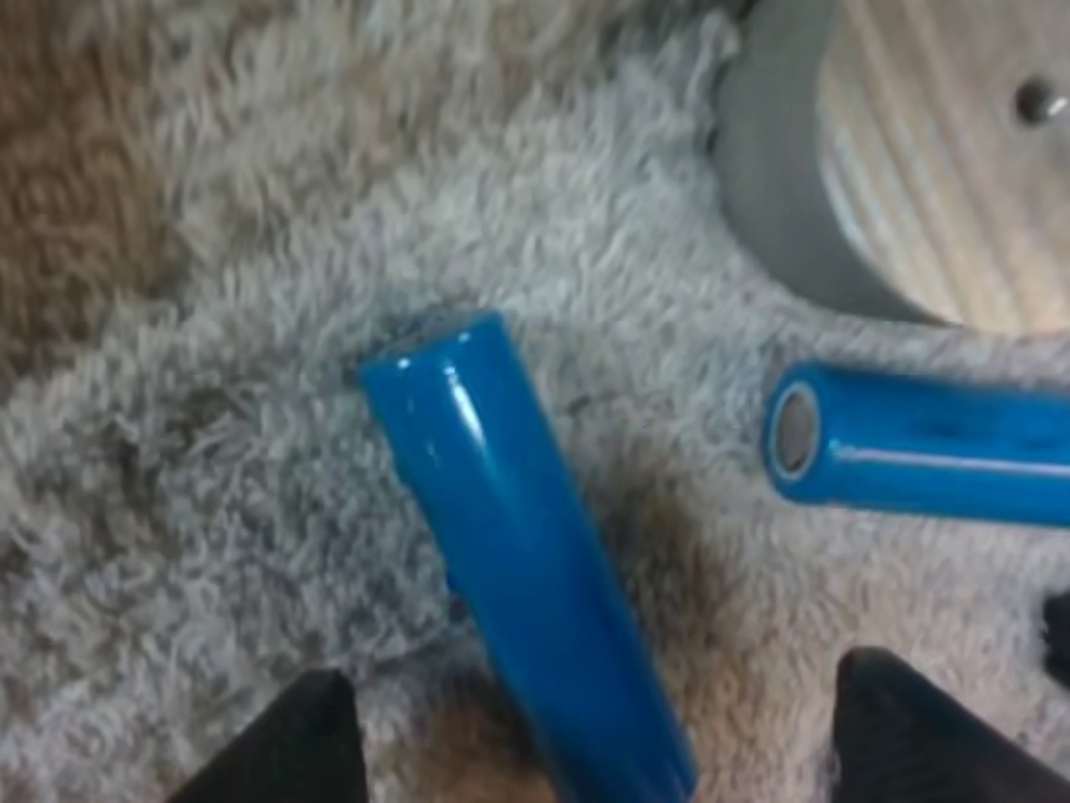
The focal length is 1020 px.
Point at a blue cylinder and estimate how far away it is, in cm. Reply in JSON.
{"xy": [455, 405], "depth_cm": 11.0}
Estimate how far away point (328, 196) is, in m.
0.119
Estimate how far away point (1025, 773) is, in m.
0.077
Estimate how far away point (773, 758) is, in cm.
14.4
